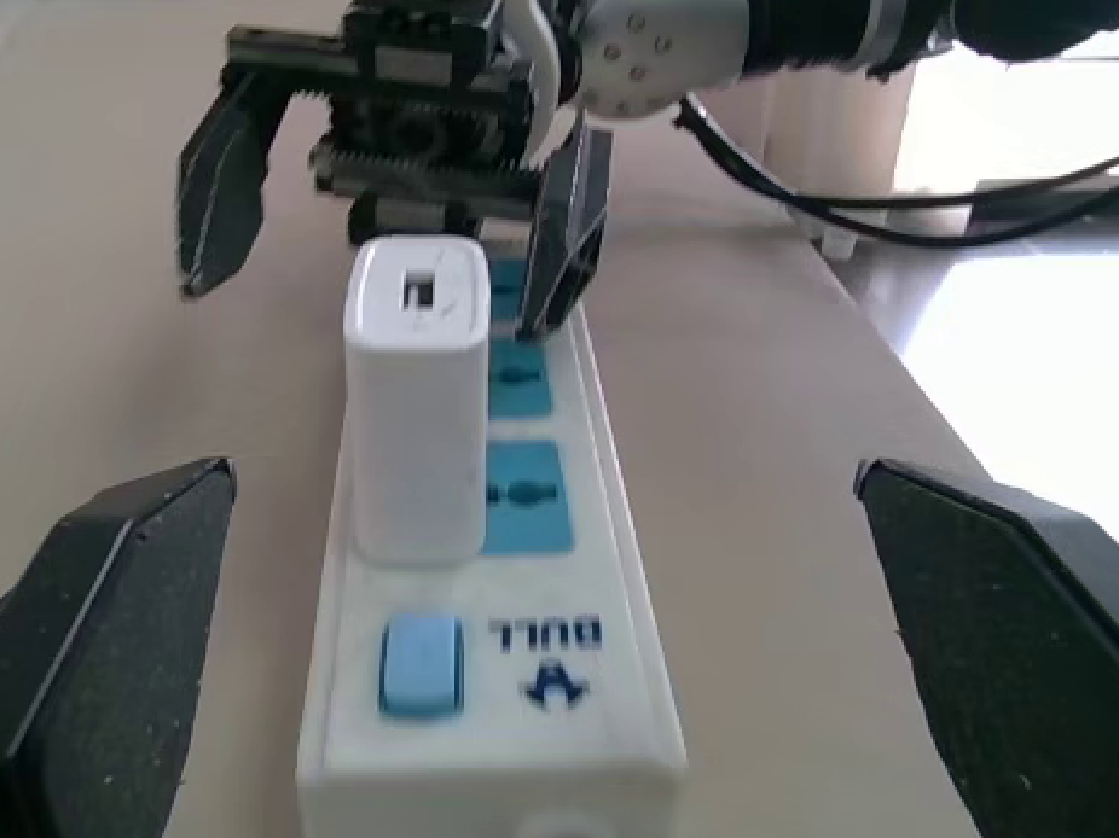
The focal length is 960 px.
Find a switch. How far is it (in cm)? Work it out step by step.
Pixel: (421, 662)
Opposite edges: (380, 666), (462, 666)
Size in the image = 462 - 380 = 82 px
Actual size: about 1.3 cm
Distance from the camera = focal length * actual size / size in the image = 960 * 1.3 / 82 = 15.2 cm
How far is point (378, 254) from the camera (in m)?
0.168
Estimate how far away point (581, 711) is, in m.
0.146
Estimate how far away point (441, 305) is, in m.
0.156
